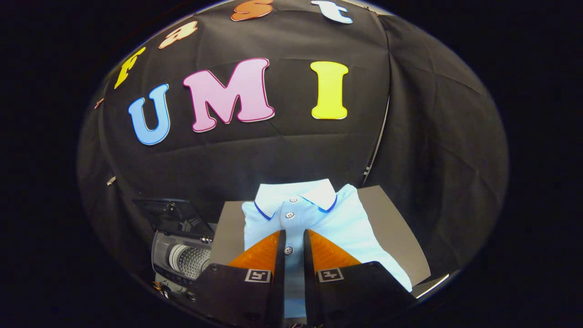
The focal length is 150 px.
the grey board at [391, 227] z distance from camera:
8.1 inches
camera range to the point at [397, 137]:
22.8 inches
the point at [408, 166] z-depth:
22.0 inches
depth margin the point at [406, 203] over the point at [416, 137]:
4.4 inches
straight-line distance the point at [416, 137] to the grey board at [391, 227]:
21.5 inches
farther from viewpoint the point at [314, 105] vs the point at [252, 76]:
the point at [314, 105]
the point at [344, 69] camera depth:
17.6 inches
